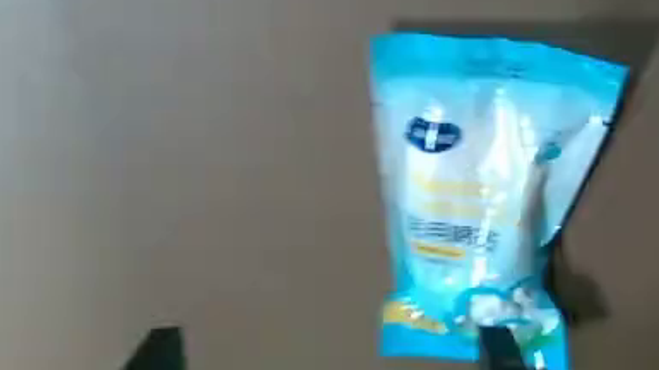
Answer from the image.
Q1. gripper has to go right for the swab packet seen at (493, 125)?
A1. Yes

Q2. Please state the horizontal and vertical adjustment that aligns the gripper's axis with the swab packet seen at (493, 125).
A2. Right by 0.056 meters, then up by 0.037 meters

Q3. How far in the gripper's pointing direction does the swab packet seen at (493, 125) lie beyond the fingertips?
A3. About 0.110 meters

